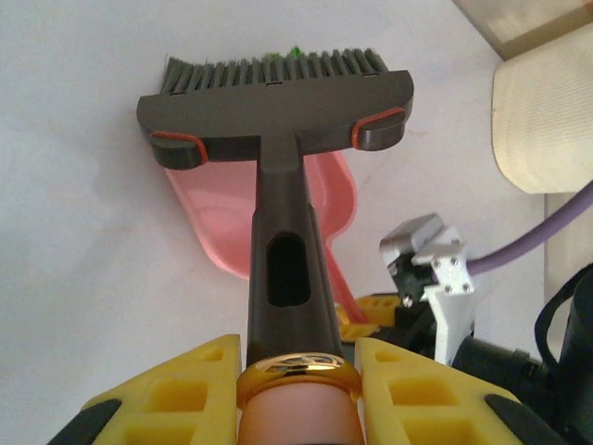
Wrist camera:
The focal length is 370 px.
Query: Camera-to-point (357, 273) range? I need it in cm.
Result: about 34.5 centimeters
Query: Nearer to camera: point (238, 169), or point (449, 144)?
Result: point (238, 169)
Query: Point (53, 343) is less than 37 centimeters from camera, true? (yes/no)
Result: yes
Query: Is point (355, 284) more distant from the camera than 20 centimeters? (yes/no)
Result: yes
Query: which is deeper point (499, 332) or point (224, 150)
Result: point (499, 332)
